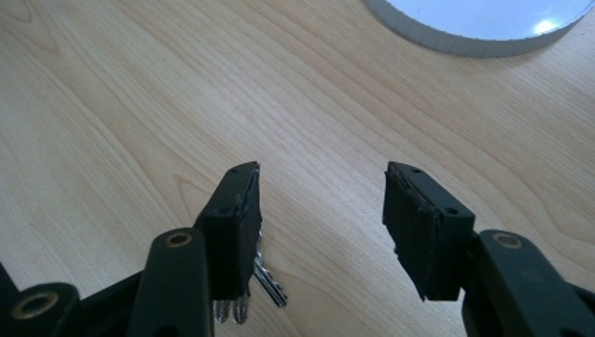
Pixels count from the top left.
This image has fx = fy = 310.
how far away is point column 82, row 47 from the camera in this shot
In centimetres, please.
Depth: 22cm.
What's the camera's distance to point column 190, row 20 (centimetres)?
Looks like 22cm.
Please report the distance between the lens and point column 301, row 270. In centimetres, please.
I'd estimate 16cm.
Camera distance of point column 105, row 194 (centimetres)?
Maybe 18cm.
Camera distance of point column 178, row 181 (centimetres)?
18cm from the camera.
